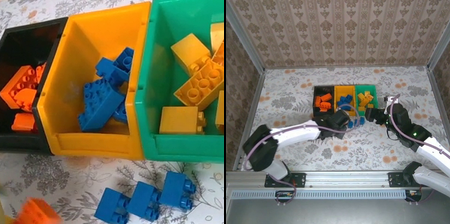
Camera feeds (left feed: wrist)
**Question:** What's the camera's distance to the yellow bin seen at x=91, y=144? Measure in cm. Just the number.
**Answer:** 33.4

**Question:** What's the camera's distance to the spot at x=104, y=92? Measure in cm. Just the number.
**Answer:** 35.2

**Question:** What's the camera's distance to the spot at x=125, y=82? Measure in cm. Just the number.
**Answer:** 40.0

**Question:** What's the camera's distance to the spot at x=204, y=48? Measure in cm. Just the number.
**Answer:** 33.1

**Question:** What's the camera's distance to the spot at x=207, y=138? Measure in cm. Just the number.
**Answer:** 27.1

**Question:** What's the camera's distance to the spot at x=77, y=99? Measure in cm. Just the number.
**Answer:** 39.2

